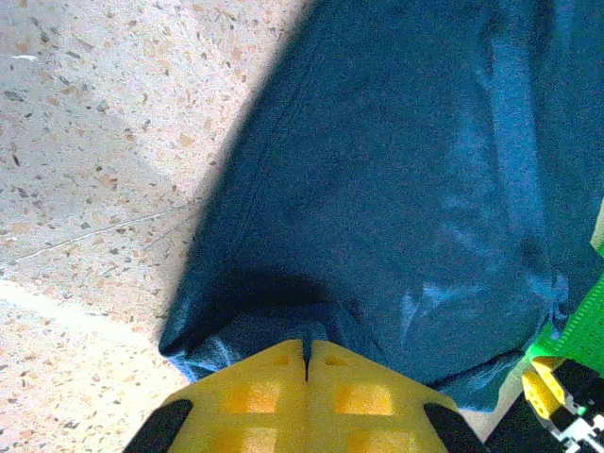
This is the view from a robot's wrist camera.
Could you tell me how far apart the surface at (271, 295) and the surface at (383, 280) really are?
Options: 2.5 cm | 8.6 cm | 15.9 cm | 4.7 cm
8.6 cm
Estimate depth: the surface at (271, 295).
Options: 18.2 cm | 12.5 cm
18.2 cm
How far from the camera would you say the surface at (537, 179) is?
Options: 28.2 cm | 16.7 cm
28.2 cm
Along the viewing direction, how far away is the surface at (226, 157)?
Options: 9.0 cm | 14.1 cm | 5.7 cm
14.1 cm
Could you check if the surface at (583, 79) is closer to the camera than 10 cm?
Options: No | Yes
No
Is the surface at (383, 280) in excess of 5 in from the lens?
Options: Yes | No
Yes
